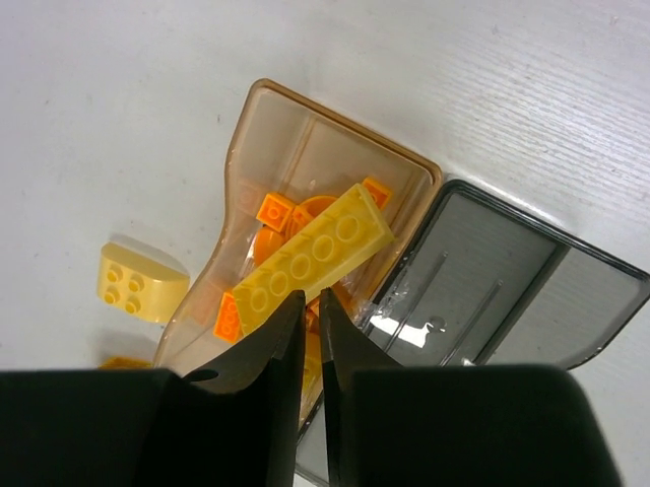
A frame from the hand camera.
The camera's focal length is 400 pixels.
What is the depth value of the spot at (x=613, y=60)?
~0.171 m
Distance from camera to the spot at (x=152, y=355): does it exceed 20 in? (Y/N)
N
